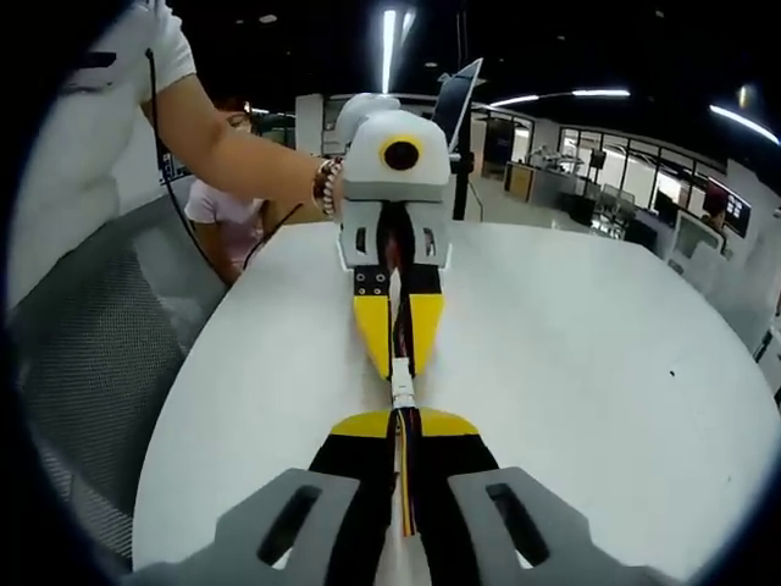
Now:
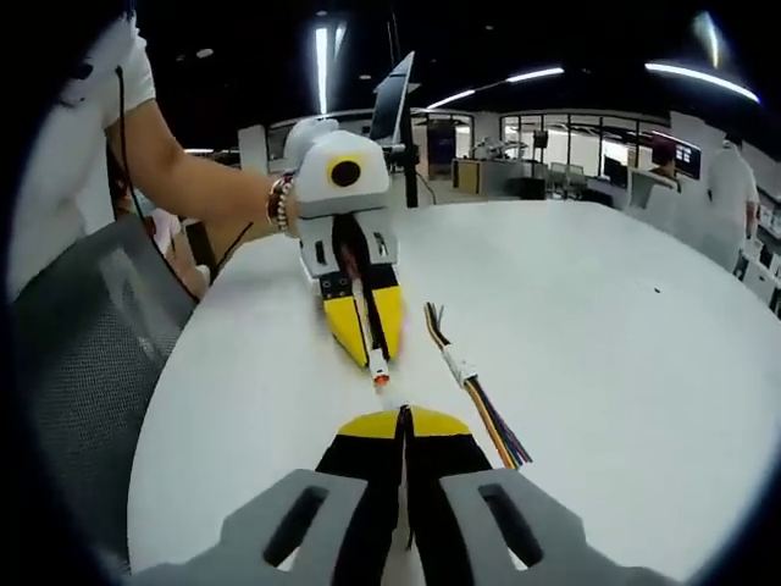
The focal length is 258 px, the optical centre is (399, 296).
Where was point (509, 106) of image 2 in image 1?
[571, 119]
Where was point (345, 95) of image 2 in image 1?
[409, 78]
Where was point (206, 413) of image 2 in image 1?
[226, 410]
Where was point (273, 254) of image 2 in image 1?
[313, 245]
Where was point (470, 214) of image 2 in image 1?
[515, 236]
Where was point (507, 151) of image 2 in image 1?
[562, 164]
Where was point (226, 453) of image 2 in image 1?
[241, 453]
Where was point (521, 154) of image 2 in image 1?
[576, 170]
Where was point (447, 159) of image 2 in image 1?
[502, 160]
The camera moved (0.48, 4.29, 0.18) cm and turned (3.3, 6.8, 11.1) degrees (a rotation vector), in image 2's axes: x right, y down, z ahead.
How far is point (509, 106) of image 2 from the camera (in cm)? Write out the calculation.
Match in image 1: (571, 119)
Lens distortion: too large to triangulate
Depth ≈ 447.8 cm
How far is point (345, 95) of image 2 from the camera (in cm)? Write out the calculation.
Match in image 1: (409, 78)
Lens distortion: too large to triangulate
Depth ≈ 398.8 cm
